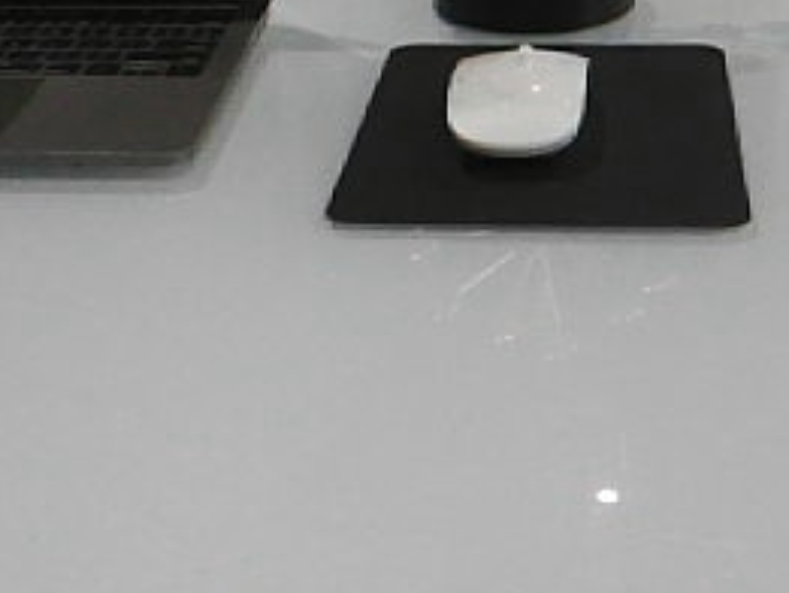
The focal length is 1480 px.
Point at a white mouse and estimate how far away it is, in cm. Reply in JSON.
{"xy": [512, 107], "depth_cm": 61.7}
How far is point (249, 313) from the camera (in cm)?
51.6
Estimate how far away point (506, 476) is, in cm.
42.9
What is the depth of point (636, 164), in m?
0.61
